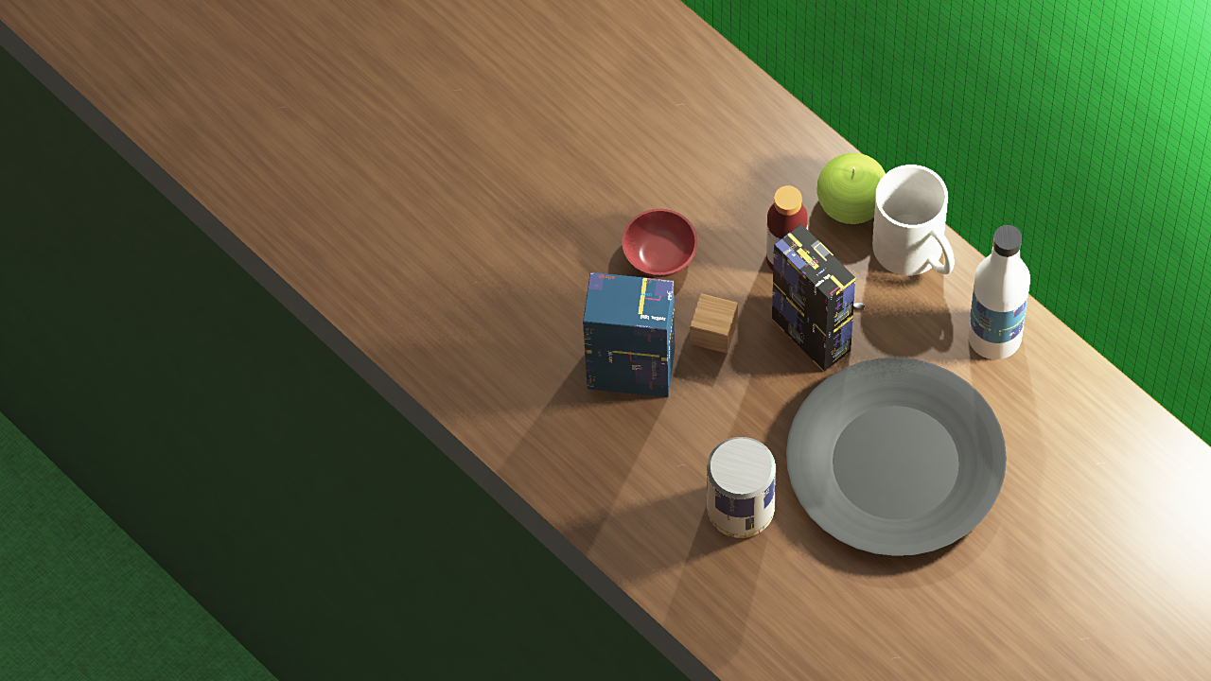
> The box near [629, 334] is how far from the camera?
4.47 m
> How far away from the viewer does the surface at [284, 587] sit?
4.94 m
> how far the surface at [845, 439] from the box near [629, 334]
0.28 m
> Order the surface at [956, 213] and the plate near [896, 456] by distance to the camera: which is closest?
the plate near [896, 456]
